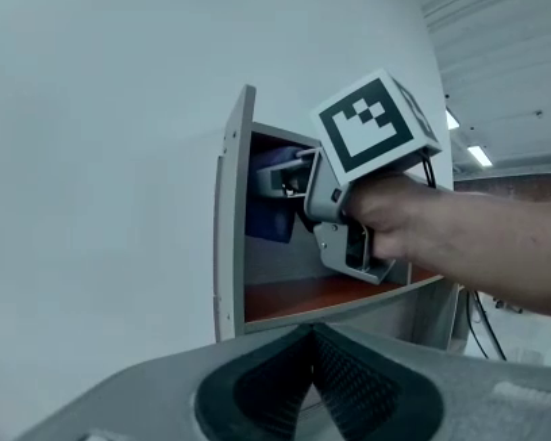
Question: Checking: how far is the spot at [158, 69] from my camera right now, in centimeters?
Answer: Approximately 29.3 centimeters.

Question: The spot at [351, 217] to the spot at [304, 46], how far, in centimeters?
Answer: Approximately 47.8 centimeters.

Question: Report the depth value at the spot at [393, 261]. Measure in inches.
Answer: Approximately 6.8 inches.

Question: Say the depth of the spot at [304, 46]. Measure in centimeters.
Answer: Approximately 40.1 centimeters.

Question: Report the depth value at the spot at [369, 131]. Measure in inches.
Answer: Approximately 4.7 inches.

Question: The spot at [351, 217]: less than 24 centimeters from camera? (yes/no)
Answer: Yes.

